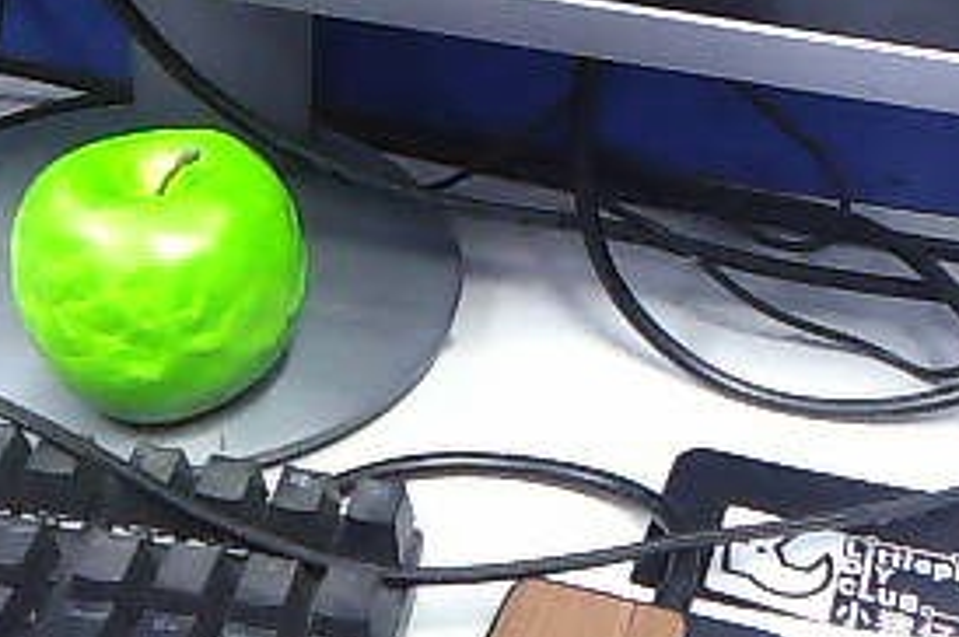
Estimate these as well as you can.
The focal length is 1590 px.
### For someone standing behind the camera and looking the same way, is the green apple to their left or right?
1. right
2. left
2

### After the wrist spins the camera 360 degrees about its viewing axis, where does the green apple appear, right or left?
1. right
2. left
2

